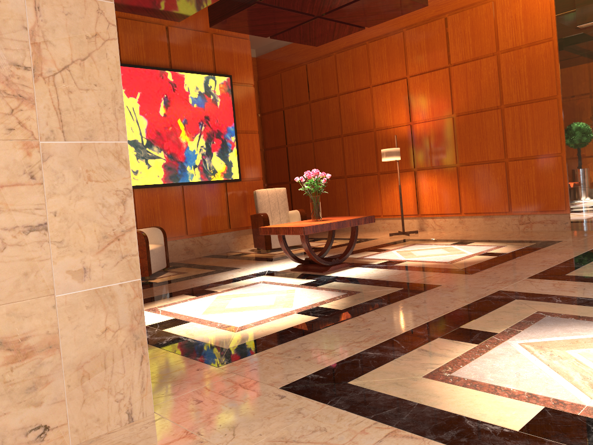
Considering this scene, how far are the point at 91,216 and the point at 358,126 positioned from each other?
800cm

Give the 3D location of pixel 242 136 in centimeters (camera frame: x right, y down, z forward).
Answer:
(-90, -109, 857)

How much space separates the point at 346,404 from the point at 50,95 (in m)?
1.74

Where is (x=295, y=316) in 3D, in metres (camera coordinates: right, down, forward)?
(-0.01, 0.83, 3.73)

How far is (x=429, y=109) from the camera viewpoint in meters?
8.57

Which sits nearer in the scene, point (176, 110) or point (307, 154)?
point (176, 110)

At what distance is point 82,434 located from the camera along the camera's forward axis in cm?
204

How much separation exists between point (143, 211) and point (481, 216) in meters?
5.17

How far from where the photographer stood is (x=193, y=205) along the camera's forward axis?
786 centimetres

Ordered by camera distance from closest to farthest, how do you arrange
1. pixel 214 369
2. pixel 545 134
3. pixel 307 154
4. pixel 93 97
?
pixel 93 97
pixel 214 369
pixel 545 134
pixel 307 154

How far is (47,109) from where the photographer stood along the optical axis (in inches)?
78.6

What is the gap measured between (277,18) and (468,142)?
139 inches

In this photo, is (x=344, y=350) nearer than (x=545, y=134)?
Yes

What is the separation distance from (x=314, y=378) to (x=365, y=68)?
7.80 meters

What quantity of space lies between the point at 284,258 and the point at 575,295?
3.97 metres

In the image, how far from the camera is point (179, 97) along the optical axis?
7.72 meters

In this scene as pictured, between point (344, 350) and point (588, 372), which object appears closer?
point (588, 372)

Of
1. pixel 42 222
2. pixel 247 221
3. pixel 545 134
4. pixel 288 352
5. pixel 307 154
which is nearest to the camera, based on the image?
pixel 42 222

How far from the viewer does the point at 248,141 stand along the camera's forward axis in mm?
8651

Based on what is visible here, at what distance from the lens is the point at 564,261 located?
493 centimetres

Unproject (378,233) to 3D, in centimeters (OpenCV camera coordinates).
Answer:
(145, 56, 909)

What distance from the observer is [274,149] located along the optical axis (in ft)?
37.7

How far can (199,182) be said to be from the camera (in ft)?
25.8
